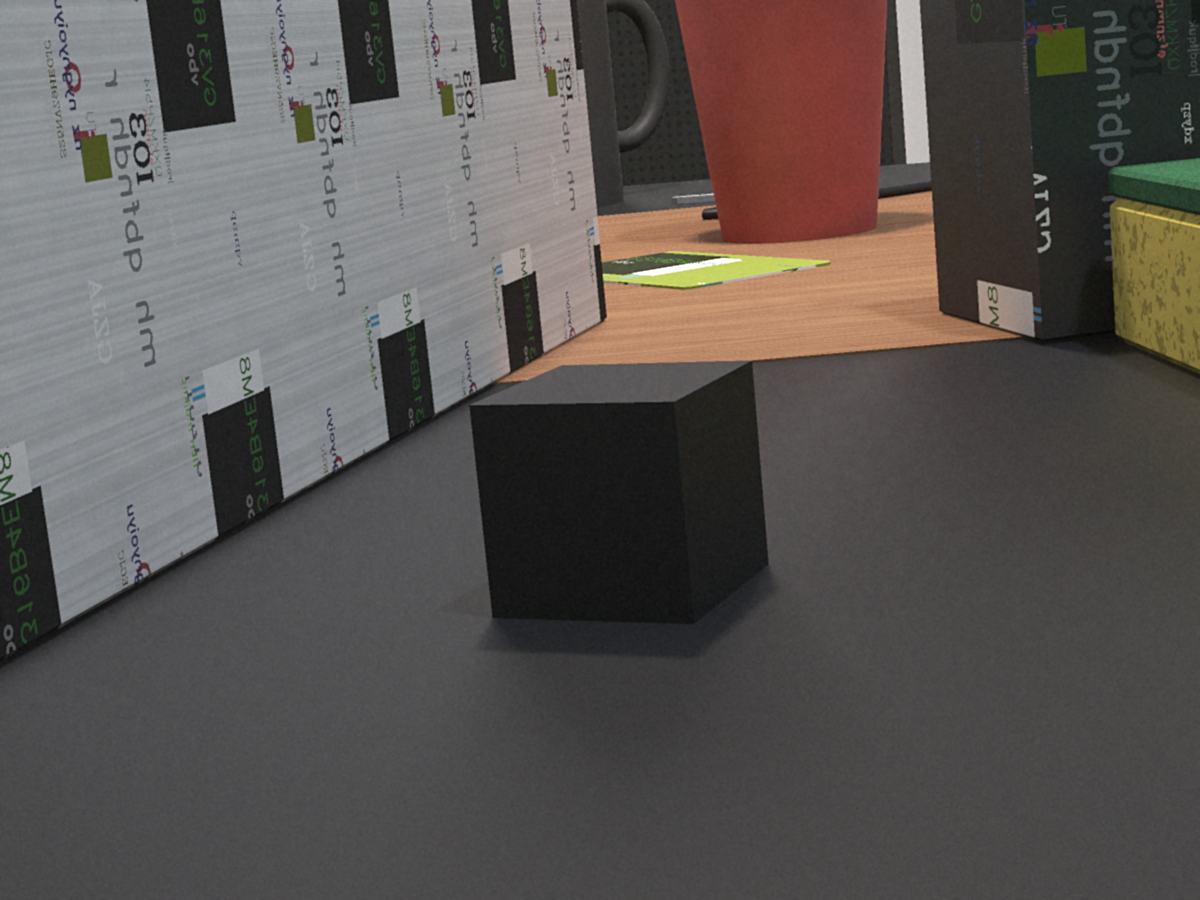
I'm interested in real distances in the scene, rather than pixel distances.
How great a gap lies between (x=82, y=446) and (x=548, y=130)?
23.0 centimetres

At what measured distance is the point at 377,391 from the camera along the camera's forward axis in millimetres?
398

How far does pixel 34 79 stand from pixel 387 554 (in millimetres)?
86

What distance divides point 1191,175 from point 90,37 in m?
0.211

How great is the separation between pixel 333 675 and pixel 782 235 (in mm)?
454

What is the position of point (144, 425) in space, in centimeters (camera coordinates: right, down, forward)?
(-6.8, -0.4, 31.3)

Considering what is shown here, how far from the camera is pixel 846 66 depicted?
0.678m

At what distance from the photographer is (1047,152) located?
439 millimetres

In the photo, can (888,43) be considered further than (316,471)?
Yes

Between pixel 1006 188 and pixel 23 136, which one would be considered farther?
pixel 1006 188

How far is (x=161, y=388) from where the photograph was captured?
1.044 feet

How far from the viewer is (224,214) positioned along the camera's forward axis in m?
0.340

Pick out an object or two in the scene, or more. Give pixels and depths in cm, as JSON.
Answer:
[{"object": "cube", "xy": [621, 491], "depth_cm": 26.4}]

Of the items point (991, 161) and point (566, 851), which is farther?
point (991, 161)

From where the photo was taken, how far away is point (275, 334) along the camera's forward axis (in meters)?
0.357

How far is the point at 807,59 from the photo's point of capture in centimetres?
67.3

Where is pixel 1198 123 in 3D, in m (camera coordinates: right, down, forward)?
(0.127, -0.069, 0.446)

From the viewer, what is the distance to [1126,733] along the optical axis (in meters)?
0.211
